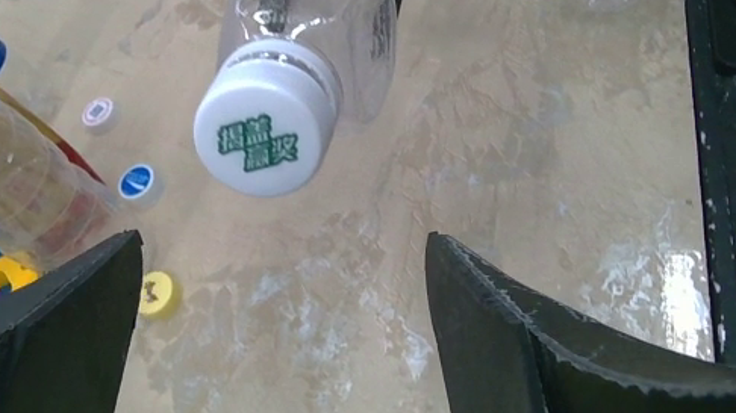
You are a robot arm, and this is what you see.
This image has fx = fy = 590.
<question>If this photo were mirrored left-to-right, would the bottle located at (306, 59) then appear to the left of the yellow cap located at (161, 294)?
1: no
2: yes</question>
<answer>2</answer>
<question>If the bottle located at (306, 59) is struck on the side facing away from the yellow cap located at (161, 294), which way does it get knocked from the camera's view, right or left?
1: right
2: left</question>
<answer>2</answer>
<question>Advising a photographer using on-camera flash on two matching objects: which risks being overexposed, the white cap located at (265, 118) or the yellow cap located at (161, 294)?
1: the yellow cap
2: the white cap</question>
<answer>2</answer>
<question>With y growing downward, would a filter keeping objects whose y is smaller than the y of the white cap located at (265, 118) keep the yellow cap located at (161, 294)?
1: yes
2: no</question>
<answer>2</answer>
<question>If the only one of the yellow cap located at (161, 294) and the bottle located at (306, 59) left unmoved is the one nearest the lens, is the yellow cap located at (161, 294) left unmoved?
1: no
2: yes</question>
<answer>1</answer>
